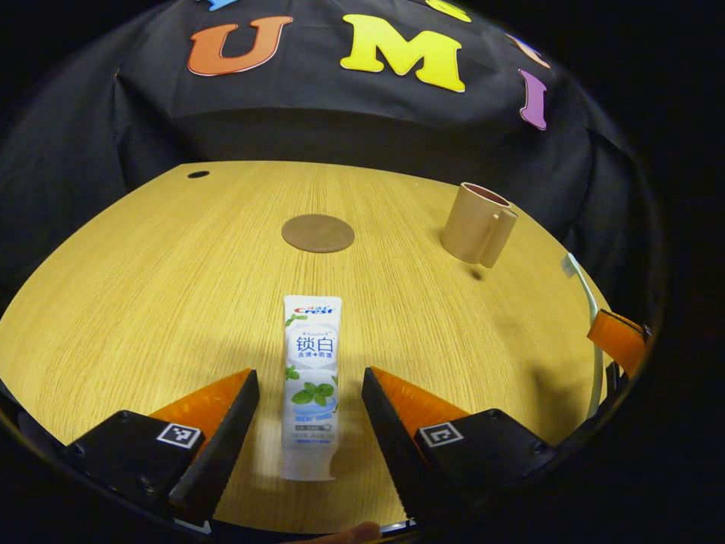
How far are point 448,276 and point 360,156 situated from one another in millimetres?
466

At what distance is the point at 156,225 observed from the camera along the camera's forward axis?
9.31 inches

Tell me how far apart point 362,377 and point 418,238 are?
0.232m

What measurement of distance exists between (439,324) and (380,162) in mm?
541

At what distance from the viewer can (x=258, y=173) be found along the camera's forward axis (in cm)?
44.4

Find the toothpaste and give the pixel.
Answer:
(310, 378)

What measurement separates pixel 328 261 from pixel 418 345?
129 mm

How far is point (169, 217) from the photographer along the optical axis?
256 mm

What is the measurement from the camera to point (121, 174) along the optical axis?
1.243 feet

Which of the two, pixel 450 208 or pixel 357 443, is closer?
pixel 357 443

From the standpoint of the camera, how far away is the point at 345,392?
0.462ft

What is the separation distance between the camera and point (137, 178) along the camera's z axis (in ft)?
1.368

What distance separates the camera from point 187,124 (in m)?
0.382

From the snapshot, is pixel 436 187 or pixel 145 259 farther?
pixel 436 187

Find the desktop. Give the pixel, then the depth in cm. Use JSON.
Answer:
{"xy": [150, 302], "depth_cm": 14.9}

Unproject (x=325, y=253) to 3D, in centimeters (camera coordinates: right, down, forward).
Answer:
(-3.9, -2.3, 25.5)

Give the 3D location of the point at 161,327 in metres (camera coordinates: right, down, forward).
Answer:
(-0.154, 0.050, 0.135)

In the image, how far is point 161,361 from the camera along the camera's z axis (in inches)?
4.54

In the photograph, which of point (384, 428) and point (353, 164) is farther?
point (353, 164)
